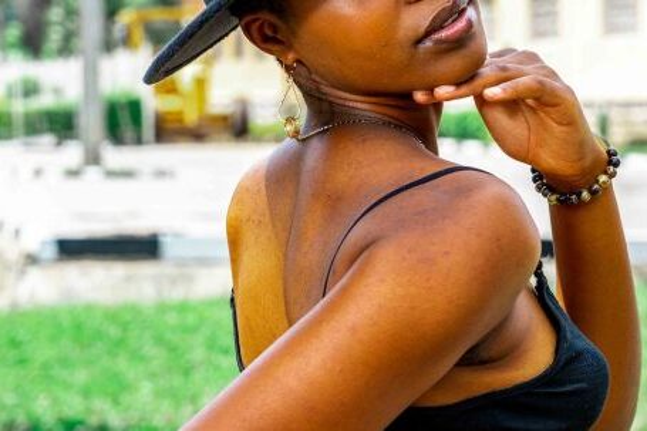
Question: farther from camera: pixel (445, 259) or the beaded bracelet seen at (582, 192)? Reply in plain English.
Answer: Depth comparison of pixel (445, 259) and the beaded bracelet seen at (582, 192): the farther is the beaded bracelet seen at (582, 192).

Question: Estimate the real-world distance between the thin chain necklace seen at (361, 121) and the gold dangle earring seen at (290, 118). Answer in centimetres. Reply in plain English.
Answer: A straight line from the thin chain necklace seen at (361, 121) to the gold dangle earring seen at (290, 118) would be 8.7 centimetres long.

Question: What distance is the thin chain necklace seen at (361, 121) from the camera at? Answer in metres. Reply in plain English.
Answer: The thin chain necklace seen at (361, 121) has a depth from the camera of 1.665 metres.

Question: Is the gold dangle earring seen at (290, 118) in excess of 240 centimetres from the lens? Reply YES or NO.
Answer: NO

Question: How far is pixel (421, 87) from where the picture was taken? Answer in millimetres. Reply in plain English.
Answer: From the viewpoint of this photo, pixel (421, 87) is 1638 millimetres away.

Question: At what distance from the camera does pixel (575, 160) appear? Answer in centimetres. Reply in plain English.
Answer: The range from the camera to pixel (575, 160) is 173.3 centimetres.

